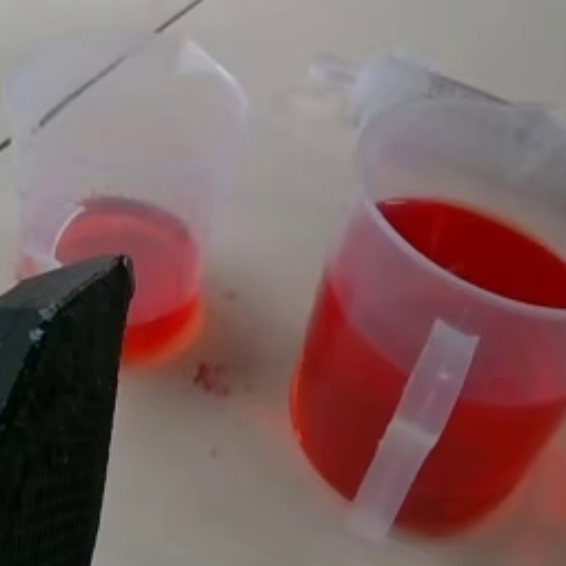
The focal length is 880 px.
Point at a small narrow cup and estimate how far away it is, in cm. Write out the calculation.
Position in the image: (127, 216)
Edge pixels: (16, 169), (222, 217)
Span in the image = sqrt((222 - 16)^2 + (217 - 169)^2) = 212 px
Actual span: about 6.8 cm
Distance = focal length * actual span / span in the image = 880 * 6.8 / 212 = 28.2 cm
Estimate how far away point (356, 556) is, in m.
0.266
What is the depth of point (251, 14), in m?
0.499
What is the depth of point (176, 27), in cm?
47.2
